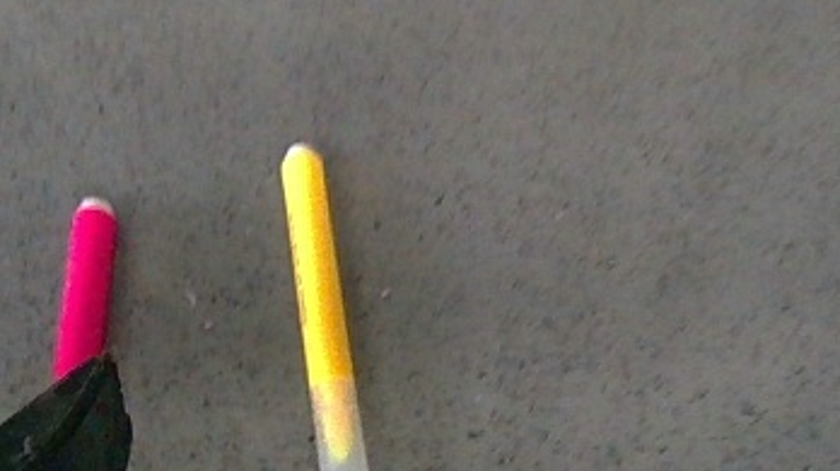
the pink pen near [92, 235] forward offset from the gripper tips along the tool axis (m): 0.230
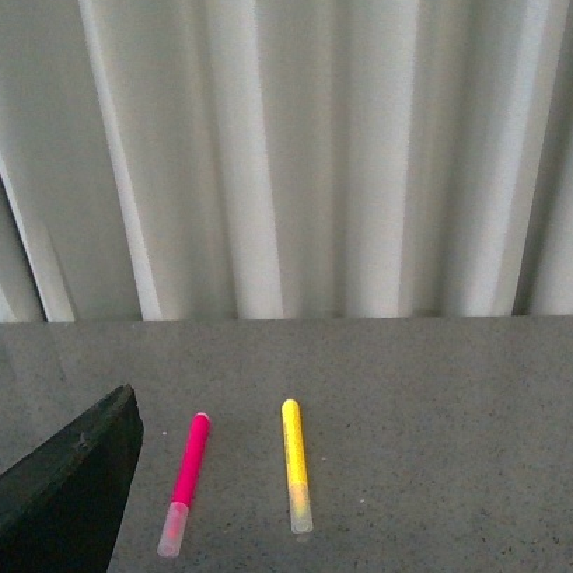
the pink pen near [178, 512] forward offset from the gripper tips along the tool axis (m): 0.196
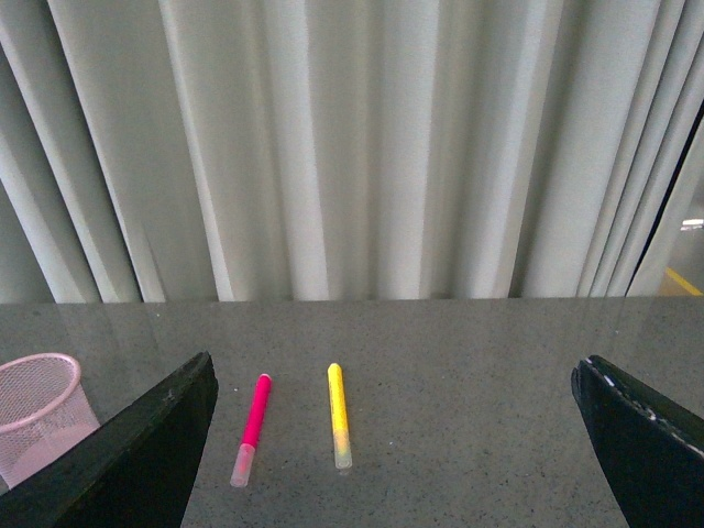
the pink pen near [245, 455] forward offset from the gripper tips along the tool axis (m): 0.193
